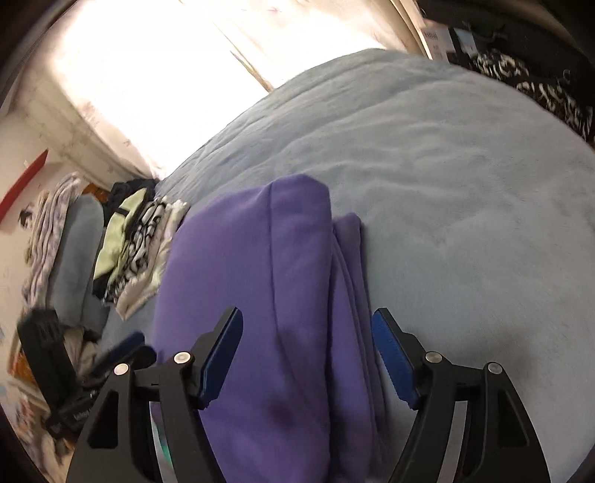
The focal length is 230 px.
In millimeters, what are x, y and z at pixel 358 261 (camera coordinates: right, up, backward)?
(55, -6, -228)

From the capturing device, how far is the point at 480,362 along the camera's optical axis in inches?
5.14

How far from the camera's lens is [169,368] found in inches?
2.51

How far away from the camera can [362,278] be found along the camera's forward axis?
0.219 metres

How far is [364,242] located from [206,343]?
0.197 metres

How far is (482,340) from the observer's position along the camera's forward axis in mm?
139

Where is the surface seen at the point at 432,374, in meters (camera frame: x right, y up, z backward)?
(0.044, -0.041, -0.062)

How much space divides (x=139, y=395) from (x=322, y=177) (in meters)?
0.341

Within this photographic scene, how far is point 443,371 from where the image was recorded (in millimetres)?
62

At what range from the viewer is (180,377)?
6.1cm

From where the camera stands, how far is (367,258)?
9.06 inches

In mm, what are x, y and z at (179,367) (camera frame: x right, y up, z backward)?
(-44, -40, -65)

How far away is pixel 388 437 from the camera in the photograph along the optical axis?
0.133 metres

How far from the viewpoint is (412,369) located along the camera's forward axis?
6.6 centimetres

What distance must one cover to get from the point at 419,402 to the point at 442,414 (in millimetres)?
13
